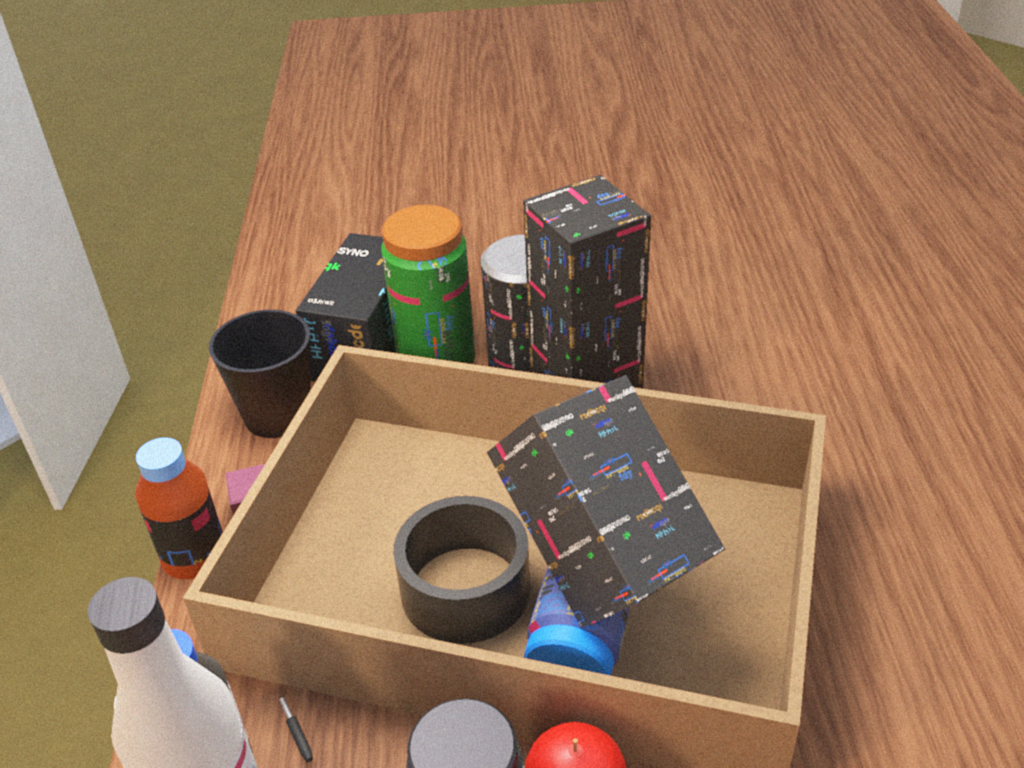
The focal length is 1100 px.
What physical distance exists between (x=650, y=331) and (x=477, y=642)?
0.37 meters

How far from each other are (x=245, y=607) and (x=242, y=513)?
0.08 meters

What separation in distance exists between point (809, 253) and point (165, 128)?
236.9 centimetres

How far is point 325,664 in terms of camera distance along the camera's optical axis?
0.70 m

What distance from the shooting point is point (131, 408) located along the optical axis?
212.8 cm

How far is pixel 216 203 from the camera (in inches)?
106.18

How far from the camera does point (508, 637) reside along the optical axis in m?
0.74

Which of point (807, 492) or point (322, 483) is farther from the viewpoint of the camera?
point (322, 483)

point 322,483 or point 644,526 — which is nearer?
point 644,526

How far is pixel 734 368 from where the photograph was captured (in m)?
0.95

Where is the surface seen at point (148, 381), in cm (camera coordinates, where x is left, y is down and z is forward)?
(72.6, -0.5, 218.8)

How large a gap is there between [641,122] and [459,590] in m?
0.76

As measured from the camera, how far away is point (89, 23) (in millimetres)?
3596

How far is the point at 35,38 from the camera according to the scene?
11.552 feet

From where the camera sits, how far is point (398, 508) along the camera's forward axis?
83.9 centimetres

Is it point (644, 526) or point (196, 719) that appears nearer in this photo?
point (196, 719)

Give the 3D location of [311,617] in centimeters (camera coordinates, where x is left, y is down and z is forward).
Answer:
(12.4, 14.4, 67.5)
